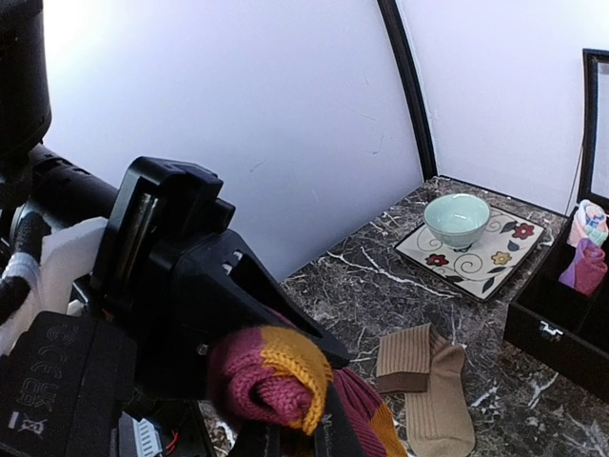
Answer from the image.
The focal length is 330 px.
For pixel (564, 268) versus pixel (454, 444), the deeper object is pixel (564, 268).
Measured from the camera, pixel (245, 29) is fifty centimetres away.
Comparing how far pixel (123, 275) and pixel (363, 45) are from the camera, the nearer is pixel (123, 275).
